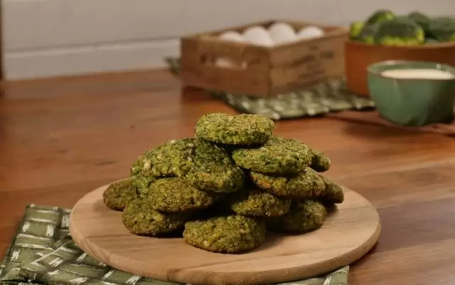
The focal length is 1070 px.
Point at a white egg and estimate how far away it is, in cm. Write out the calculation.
Pixel: (257, 35)
Edges: (243, 31), (272, 41)
Span in the image = √((272 − 243)² + (41 − 31)²) = 31 px
Physical span ≈ 5.0 cm
Depth = focal length × physical span / span in the image = 1070 × 5.0 / 31 = 172.6 cm
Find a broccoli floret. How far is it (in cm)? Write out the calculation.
Pixel: (399, 33)
Edges: (375, 33), (424, 33)
Span in the image = 424 − 375 = 49 px
Physical span ≈ 7.5 cm
Depth = focal length × physical span / span in the image = 1070 × 7.5 / 49 = 163.8 cm
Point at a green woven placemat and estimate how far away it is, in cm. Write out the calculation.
Pixel: (293, 100)
Edges: (170, 70), (374, 106)
Span in the image = √((374 − 170)² + (106 − 70)²) = 207 px
Physical span ≈ 31.2 cm
Depth = focal length × physical span / span in the image = 1070 × 31.2 / 207 = 161.3 cm
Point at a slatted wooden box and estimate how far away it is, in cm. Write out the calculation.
Pixel: (262, 61)
Edges: (181, 65), (343, 55)
Span in the image = √((343 − 181)² + (65 − 55)²) = 162 px
Physical span ≈ 25.6 cm
Depth = focal length × physical span / span in the image = 1070 × 25.6 / 162 = 169.1 cm
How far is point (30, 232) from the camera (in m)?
1.164
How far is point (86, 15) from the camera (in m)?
1.882
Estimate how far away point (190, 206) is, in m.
1.092
